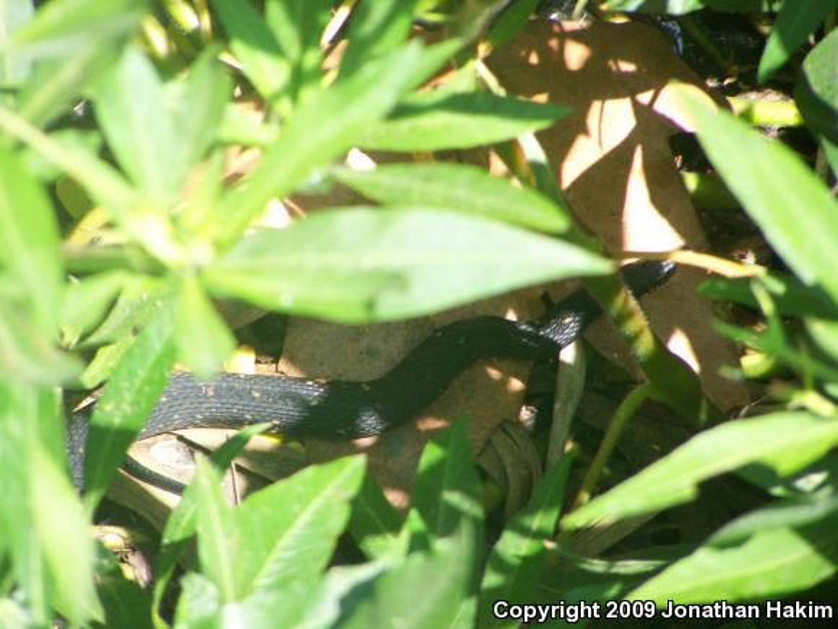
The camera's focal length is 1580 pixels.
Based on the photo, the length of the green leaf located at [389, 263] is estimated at 0.14 meters.
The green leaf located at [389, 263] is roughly 0.04 meters across.
